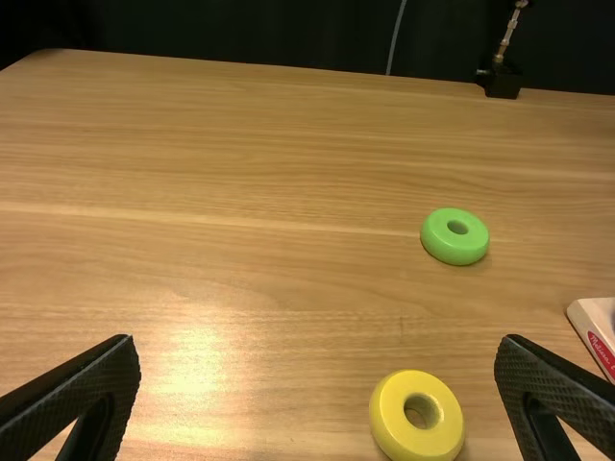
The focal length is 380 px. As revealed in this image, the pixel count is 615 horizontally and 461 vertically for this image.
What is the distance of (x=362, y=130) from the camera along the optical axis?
0.442 meters

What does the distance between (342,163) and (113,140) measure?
0.782 ft

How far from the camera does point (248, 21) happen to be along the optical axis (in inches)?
22.92

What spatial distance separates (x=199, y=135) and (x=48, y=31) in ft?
1.242

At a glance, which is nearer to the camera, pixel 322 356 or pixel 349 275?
pixel 322 356

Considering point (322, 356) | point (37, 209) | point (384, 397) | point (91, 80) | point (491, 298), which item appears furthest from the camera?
point (91, 80)

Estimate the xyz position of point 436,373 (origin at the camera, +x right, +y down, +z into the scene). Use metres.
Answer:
(0.076, 0.087, 0.225)

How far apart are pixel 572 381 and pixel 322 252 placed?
0.232 meters

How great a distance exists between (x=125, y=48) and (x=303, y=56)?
29.8cm

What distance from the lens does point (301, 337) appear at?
23.6cm

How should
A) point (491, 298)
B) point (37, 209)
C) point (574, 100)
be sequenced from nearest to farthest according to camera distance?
point (491, 298) < point (37, 209) < point (574, 100)

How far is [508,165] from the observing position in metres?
0.407

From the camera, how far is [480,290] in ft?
0.903

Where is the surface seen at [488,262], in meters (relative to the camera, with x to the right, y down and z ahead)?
(0.141, 0.027, 0.297)

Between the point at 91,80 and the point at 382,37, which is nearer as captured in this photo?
the point at 91,80

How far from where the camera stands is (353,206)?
33.7 centimetres

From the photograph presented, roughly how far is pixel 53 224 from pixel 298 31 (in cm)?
46.1

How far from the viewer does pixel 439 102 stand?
20.31 inches

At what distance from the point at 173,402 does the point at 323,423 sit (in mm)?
82

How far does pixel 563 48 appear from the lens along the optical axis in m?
0.576

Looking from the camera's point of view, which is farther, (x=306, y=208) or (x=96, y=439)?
(x=306, y=208)

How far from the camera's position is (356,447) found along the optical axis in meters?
0.192

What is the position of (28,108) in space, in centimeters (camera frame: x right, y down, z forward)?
(-32.2, -13.8, 42.5)
